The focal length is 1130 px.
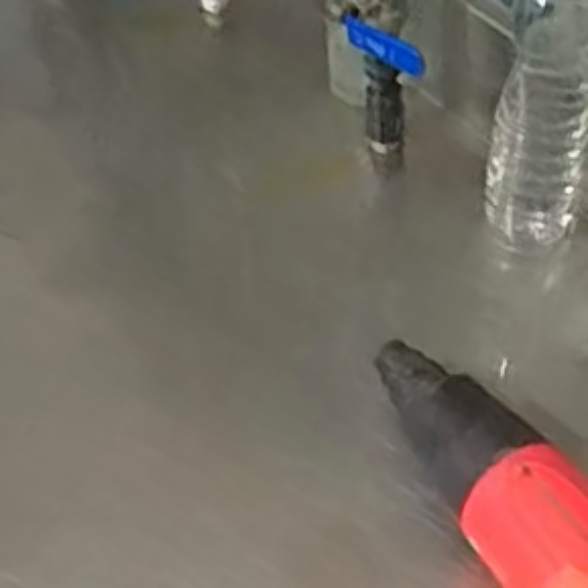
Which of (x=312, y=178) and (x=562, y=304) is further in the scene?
(x=312, y=178)

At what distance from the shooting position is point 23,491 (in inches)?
26.48

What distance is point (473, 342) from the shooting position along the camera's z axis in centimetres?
83.2

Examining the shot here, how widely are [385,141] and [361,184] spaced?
4.77 inches

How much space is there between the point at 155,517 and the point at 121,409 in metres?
0.08

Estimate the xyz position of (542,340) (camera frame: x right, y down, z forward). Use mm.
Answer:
(180, 34, 809)

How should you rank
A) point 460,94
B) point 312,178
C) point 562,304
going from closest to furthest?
point 562,304, point 460,94, point 312,178

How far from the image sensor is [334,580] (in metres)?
0.63

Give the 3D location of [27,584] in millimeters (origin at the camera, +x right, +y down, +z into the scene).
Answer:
(-149, 164, 643)

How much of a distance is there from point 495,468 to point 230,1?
629 mm

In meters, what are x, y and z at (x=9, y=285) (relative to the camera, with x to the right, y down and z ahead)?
(-0.188, -0.005, 0.772)

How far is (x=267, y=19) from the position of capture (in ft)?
3.42

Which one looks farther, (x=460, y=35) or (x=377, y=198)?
(x=377, y=198)

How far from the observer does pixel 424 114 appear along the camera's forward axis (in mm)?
898

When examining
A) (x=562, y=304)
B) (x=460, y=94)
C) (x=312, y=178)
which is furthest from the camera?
(x=312, y=178)

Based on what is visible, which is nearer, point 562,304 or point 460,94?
point 562,304

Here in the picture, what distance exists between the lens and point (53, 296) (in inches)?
29.93

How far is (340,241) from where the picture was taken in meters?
0.97

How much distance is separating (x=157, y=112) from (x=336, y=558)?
55.6 cm

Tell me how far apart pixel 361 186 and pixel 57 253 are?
285mm

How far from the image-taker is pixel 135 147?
3.540 feet

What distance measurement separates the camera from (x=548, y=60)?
26.93 inches

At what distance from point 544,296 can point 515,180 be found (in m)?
0.09
